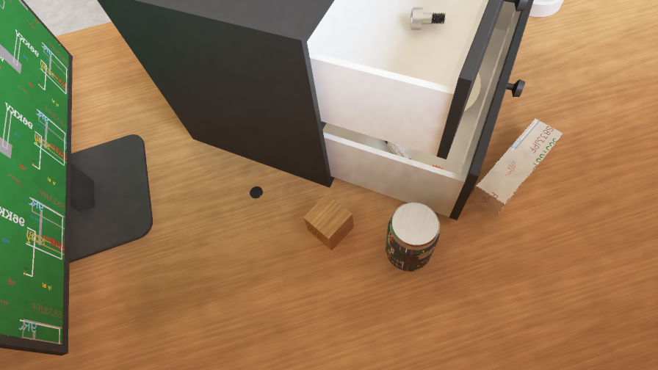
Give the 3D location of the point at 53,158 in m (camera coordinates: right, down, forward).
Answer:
(-0.404, -0.038, 0.551)

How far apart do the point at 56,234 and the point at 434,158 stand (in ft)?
1.83

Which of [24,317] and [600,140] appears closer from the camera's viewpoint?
[24,317]

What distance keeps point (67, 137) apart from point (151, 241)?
0.22 meters

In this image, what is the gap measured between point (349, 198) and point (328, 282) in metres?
0.14

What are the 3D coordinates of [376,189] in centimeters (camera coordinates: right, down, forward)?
(7.4, 0.6, 58.9)

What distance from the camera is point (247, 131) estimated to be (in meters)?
0.57

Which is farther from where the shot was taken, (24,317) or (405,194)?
(405,194)

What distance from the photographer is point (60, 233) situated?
0.51 meters

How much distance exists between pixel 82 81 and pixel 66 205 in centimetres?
39.2

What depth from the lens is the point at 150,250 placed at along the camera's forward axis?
0.59 metres

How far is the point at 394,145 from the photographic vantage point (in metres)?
0.61

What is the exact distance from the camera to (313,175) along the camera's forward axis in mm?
608

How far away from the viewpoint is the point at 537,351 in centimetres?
47.5

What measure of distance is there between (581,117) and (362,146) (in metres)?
0.41

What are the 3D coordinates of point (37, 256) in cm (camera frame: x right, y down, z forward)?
(-35.2, 8.6, 45.3)

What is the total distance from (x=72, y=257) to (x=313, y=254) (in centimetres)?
38.1

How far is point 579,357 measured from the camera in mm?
468

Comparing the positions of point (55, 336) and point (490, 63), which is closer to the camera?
point (55, 336)

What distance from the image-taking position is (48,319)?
43.7 centimetres

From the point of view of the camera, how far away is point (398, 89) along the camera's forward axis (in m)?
0.39

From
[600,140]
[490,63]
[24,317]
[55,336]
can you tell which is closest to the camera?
[24,317]

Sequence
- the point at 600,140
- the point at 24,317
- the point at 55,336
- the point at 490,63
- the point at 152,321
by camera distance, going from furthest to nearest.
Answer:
the point at 490,63 → the point at 600,140 → the point at 152,321 → the point at 55,336 → the point at 24,317
